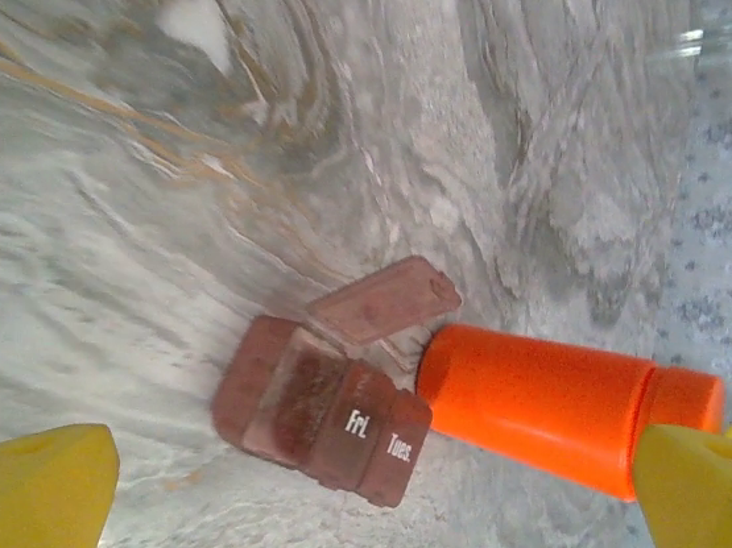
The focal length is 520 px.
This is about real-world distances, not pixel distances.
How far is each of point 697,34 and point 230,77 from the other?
2.195ft

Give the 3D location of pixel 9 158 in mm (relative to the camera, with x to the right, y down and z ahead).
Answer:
(-77, -25, 110)

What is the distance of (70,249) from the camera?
0.121 metres

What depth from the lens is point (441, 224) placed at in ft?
0.773

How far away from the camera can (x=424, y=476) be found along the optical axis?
0.246m

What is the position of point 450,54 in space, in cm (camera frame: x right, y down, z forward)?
(3.8, -9.8, 22.8)

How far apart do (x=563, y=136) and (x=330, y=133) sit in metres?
0.211

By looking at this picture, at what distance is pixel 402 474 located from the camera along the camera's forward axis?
19.2cm

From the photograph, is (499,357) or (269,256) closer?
(269,256)

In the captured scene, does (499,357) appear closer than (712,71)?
Yes

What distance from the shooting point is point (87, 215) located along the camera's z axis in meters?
0.123

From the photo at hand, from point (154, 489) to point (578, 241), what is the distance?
0.317 meters

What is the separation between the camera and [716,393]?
0.177m

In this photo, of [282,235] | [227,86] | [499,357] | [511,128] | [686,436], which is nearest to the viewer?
[686,436]

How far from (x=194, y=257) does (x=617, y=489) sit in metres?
0.162

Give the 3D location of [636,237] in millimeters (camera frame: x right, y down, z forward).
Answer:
(252, -34, 479)

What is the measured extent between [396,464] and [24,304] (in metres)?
0.130

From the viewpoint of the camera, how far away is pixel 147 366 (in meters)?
0.138

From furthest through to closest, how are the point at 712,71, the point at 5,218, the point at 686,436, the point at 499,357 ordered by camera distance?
the point at 712,71, the point at 499,357, the point at 5,218, the point at 686,436

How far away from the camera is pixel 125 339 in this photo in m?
0.133

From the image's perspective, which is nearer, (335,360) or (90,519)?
(90,519)

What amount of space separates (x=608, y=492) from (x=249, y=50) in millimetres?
192

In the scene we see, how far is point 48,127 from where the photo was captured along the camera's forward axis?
0.375 feet
